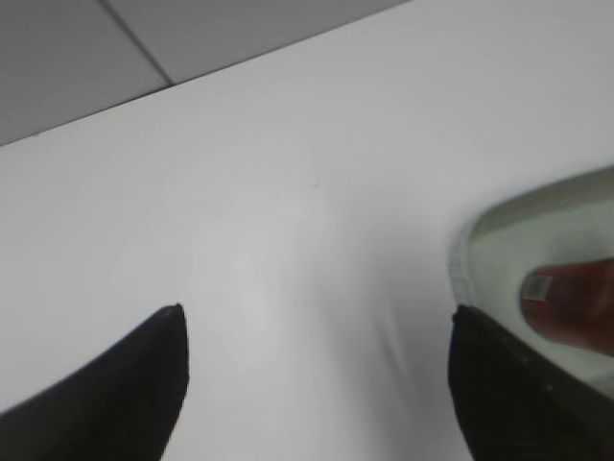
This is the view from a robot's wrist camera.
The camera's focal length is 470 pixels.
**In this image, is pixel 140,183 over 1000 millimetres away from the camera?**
No

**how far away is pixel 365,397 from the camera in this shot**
359 millimetres

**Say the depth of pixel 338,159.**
389 millimetres

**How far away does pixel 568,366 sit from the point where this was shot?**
354 millimetres

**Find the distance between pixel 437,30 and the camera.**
401 millimetres

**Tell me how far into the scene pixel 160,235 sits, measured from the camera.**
386 millimetres

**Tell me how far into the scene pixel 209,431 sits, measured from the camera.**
361 millimetres

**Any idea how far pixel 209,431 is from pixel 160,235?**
156 millimetres

